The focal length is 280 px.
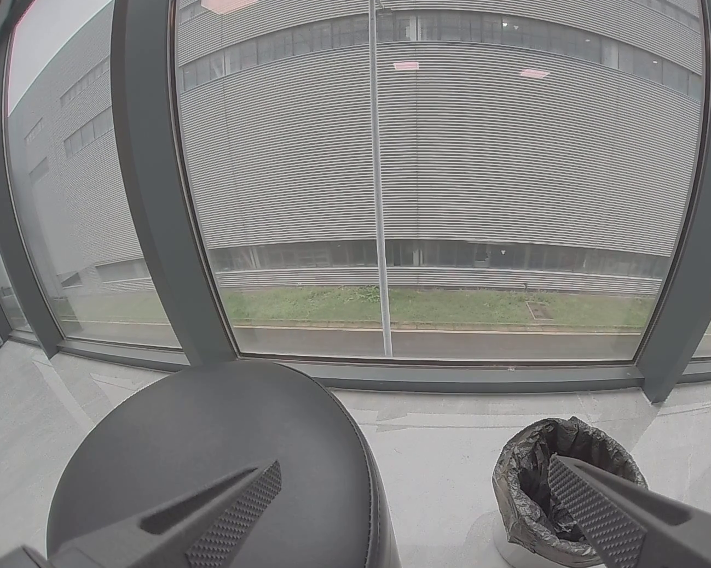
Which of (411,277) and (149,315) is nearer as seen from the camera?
(411,277)

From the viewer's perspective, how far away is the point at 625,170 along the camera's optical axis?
489mm

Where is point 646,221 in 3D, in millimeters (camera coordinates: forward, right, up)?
(512, 756, 202)

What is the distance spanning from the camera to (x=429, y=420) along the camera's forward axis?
0.690m

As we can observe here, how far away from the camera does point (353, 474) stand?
17.6cm

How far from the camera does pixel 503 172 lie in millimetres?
587

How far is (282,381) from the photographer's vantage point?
0.895ft

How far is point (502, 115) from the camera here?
0.540m

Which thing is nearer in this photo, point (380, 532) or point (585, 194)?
point (380, 532)

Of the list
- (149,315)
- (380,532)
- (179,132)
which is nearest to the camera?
(380,532)

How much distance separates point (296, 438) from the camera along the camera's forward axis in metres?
0.207

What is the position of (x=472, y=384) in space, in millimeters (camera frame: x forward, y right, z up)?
(735, 331, -288)

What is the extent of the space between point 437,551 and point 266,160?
3.145 feet

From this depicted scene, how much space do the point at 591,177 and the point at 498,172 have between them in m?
0.243

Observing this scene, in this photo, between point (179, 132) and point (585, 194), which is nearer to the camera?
point (585, 194)

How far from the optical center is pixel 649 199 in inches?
19.24

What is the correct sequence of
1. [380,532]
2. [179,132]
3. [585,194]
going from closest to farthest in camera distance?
1. [380,532]
2. [585,194]
3. [179,132]

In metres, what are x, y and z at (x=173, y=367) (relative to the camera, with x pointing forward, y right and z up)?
(1.009, -0.720, -0.300)

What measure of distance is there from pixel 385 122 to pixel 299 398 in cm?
60.8

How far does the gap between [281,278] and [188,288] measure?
0.278 meters

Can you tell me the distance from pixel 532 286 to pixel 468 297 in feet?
0.589

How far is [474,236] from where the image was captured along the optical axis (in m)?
0.663

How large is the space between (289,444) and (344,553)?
3.70 inches
